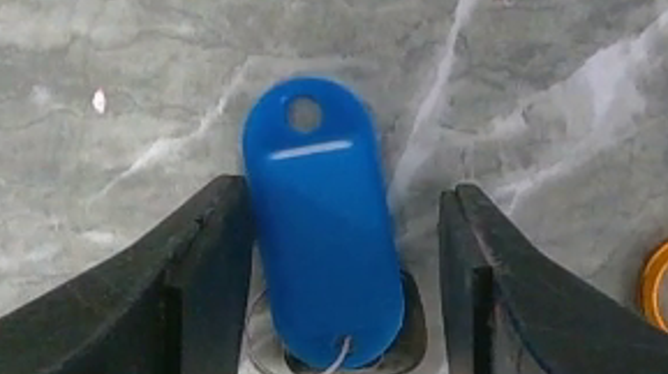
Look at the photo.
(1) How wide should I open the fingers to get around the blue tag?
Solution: About 2.0cm
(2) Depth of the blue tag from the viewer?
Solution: About 13.8cm
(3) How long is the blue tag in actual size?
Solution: About 4.6cm
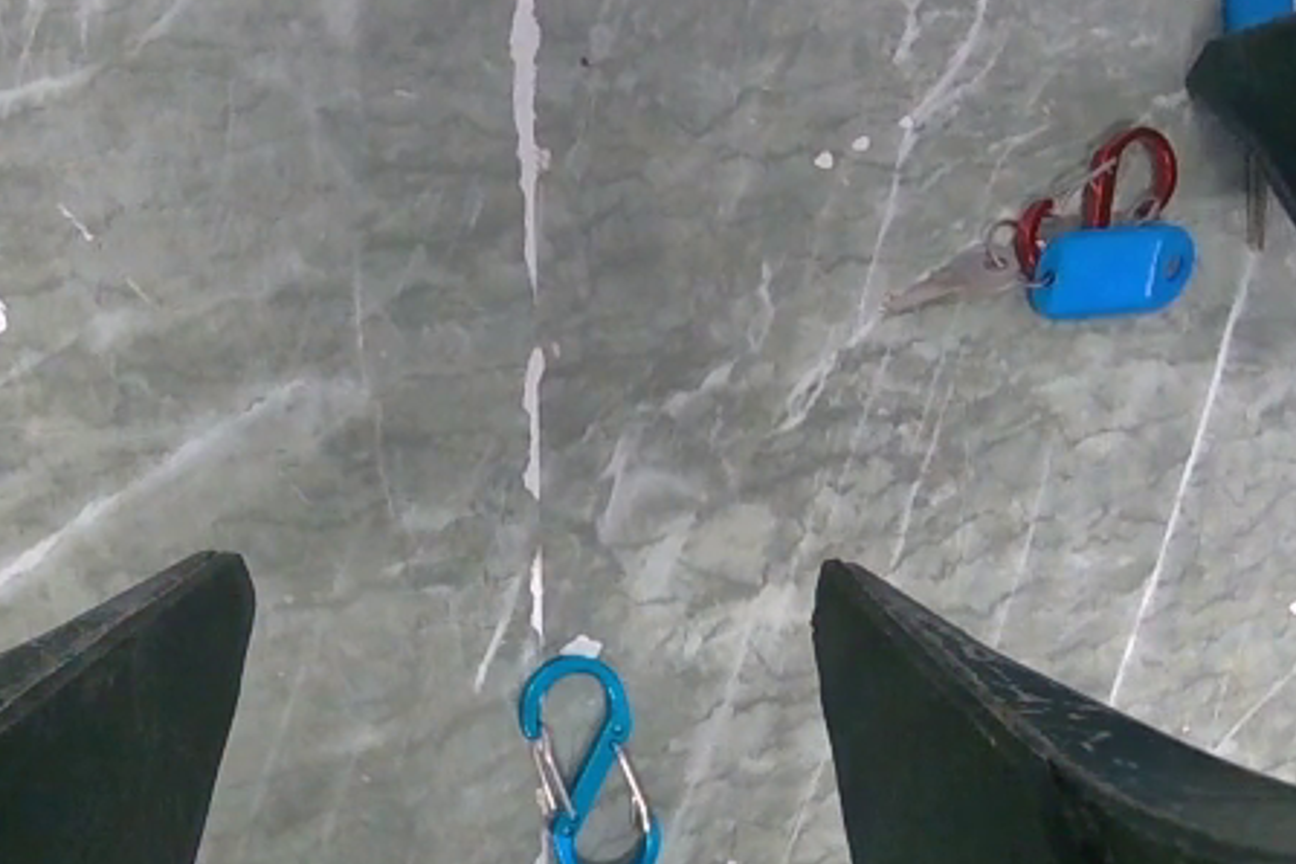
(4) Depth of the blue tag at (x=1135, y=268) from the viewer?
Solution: About 27.1cm
